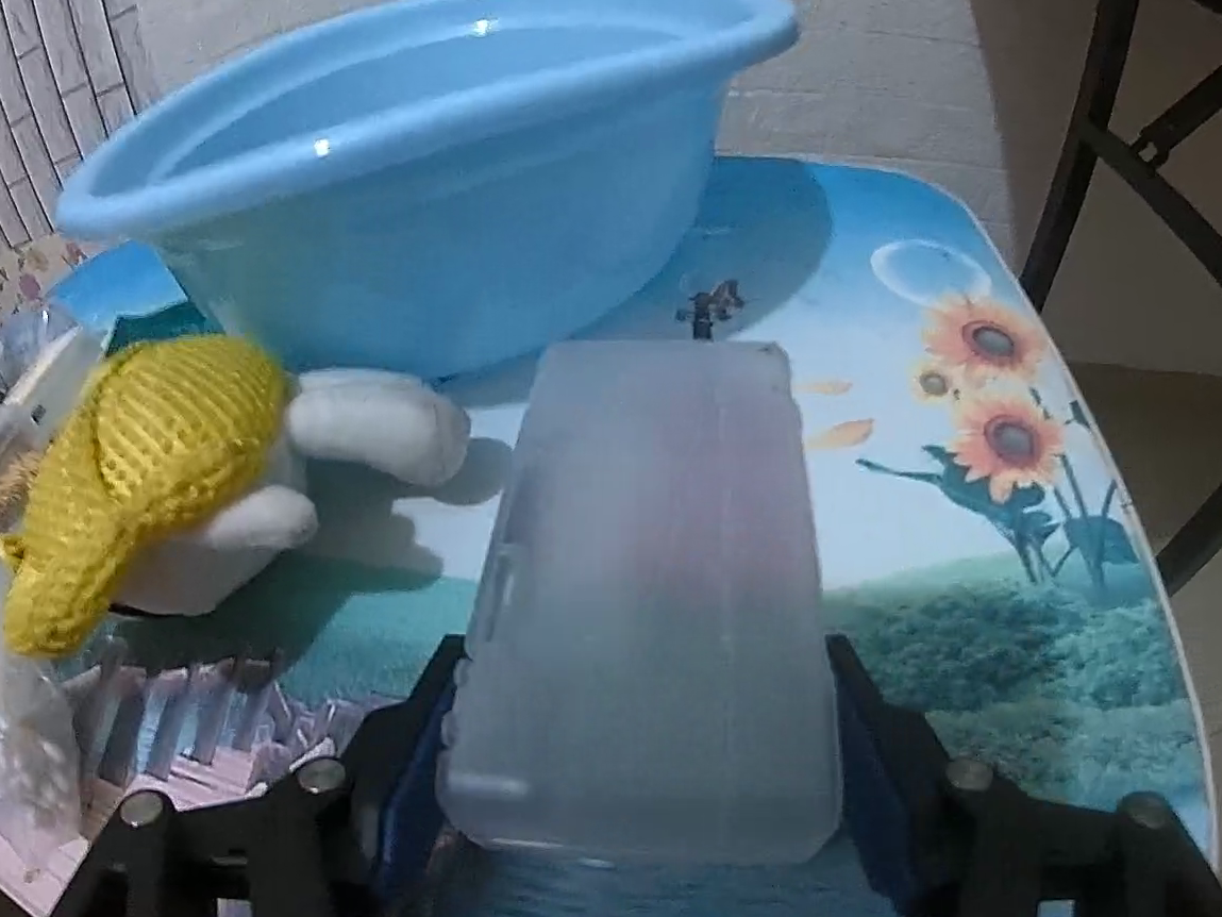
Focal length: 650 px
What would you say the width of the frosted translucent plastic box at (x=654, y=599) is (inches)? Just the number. 2.3
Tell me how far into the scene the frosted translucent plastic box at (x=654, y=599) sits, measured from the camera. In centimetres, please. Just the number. 10.6
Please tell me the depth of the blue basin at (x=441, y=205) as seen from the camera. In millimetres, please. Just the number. 129
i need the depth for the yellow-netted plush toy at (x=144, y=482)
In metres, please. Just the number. 0.095
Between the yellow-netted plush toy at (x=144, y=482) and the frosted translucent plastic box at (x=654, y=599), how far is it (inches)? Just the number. 3.8
